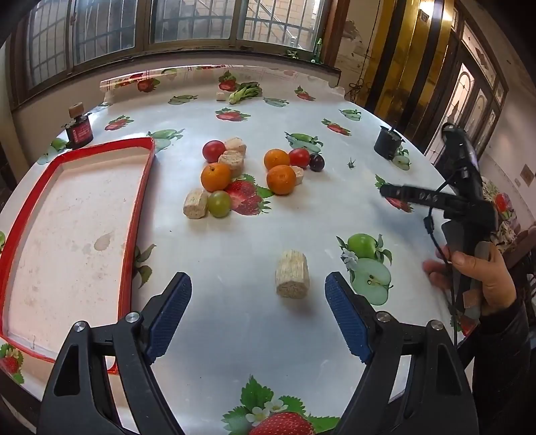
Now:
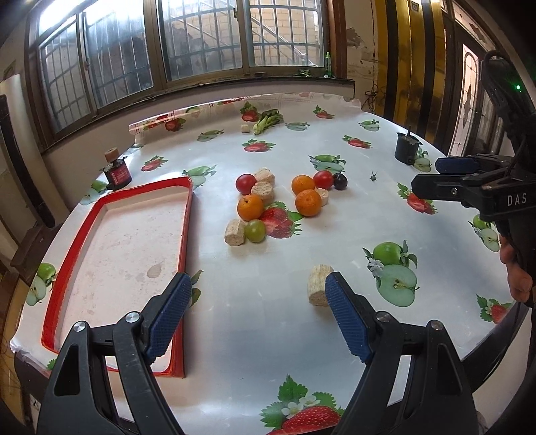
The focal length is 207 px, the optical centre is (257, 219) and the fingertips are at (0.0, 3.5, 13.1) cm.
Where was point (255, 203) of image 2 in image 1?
[221, 173]
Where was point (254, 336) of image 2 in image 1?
[211, 328]
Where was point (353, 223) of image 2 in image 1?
[328, 208]
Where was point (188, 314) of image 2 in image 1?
[137, 297]
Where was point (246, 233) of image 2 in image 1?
[208, 205]
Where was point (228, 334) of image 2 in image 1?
[182, 324]
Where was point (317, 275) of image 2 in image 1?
[288, 263]
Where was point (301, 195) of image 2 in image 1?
[275, 170]
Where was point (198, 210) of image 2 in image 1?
[157, 176]
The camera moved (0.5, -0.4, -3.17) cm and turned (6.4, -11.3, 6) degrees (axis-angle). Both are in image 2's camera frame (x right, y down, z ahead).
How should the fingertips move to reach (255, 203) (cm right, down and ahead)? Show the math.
Match in image 1: (221, 173)
Lens distortion: small
With the camera's turn undone = (221, 173) rotated by (-6.4, 11.3, -6) degrees = (259, 199)
Disparity in x = 259 - 255 = 4 px, too small to triangulate
Depth ≈ 27.0 cm
Right of the camera = (x - centre x) · depth / focal length = (255 - 257) · 27.0 / 207 = -0.3 cm
Down from the camera = (y - centre y) · depth / focal length = (203 - 219) · 27.0 / 207 = -2.1 cm
Offset = (right, down, depth) - fingertips = (-0.3, -2.1, 27.0) - (0.0, 3.5, 13.1) = (-0.3, -5.6, 13.9) cm
Between the fingers? no
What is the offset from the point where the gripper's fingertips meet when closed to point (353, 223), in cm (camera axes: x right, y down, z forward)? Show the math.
Match in image 1: (328, 208)
Lens distortion: too large to triangulate
Depth ≈ 26.3 cm
Right of the camera ≈ 13.3 cm
Down from the camera ≈ 0.6 cm
Offset = (right, down, depth) - fingertips = (13.3, 0.6, 26.3) - (0.0, 3.5, 13.1) = (13.3, -2.9, 13.2) cm
Between the fingers? no
